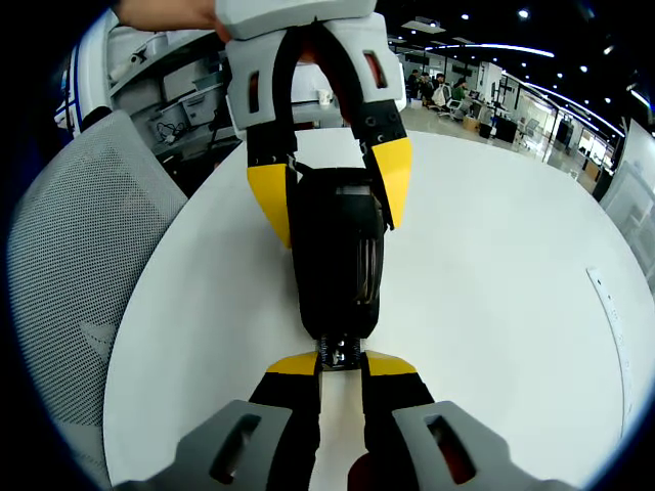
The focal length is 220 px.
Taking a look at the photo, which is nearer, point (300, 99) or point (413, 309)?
point (413, 309)

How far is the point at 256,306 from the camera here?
0.150 meters

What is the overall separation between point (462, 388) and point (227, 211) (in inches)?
11.15

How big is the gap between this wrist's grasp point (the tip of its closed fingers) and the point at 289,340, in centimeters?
3.5

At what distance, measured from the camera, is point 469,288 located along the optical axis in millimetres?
152

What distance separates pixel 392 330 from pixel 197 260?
0.186 meters

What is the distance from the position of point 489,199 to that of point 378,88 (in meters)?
0.247

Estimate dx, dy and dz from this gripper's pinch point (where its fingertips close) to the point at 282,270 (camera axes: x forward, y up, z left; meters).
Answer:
(0.047, 0.046, 0.046)

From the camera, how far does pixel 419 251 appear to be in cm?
18.2

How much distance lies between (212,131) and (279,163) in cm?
111.1

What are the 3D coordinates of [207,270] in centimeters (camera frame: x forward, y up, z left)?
(17.4, -1.8, 11.7)

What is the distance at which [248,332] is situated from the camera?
0.443 feet

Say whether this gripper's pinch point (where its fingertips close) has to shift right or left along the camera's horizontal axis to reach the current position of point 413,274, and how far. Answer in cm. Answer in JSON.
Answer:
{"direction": "right", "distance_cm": 5.9}

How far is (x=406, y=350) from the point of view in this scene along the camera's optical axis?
4.90 inches

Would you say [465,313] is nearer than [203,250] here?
Yes

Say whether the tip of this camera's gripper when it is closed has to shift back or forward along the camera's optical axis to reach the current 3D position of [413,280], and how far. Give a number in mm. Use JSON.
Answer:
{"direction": "forward", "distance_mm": 36}

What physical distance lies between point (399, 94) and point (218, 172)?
0.334 m

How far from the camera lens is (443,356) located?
11.8 centimetres

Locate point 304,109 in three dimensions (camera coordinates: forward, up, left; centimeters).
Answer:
(86.7, 66.8, 14.6)

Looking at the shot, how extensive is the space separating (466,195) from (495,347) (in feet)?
0.663

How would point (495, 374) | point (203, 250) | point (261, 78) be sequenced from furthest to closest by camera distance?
point (203, 250) > point (495, 374) > point (261, 78)

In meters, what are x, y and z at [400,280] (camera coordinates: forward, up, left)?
(0.162, -0.023, -0.050)

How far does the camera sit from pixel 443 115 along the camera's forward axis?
385.7 cm

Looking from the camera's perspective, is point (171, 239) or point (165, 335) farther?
point (171, 239)

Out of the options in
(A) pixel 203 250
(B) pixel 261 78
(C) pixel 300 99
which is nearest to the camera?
(B) pixel 261 78

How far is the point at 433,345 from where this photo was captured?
0.125 m

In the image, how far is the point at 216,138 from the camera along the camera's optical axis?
0.856m
